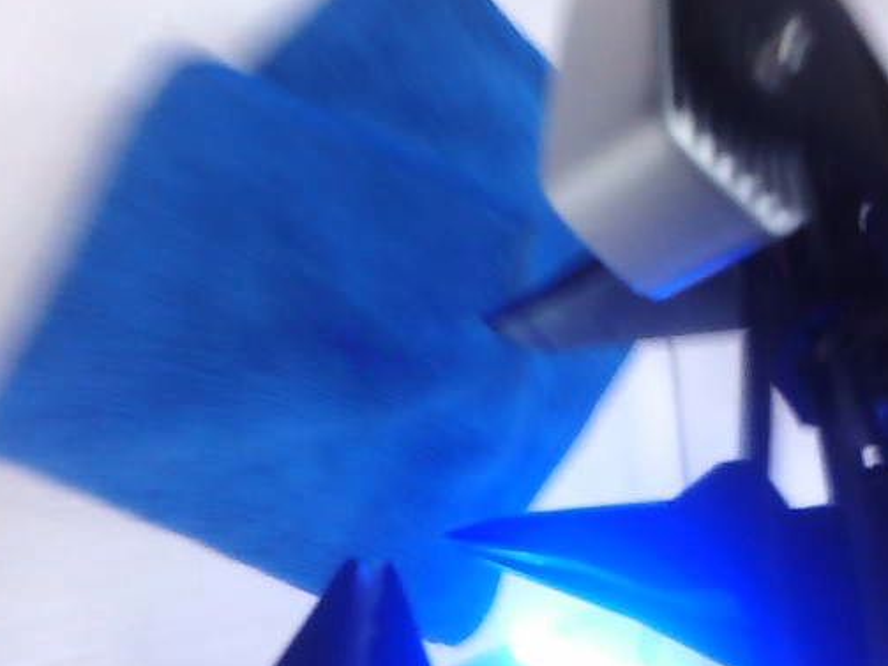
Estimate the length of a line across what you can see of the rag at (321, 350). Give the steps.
Actual span ~ 18.8 cm
Edge pixels: (219, 550), (497, 8)
Apparent span = sqrt((497 - 219)**2 + (550 - 8)**2) = 609 px
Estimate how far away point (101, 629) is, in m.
0.209
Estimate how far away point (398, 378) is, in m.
0.238
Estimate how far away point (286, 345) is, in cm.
22.1
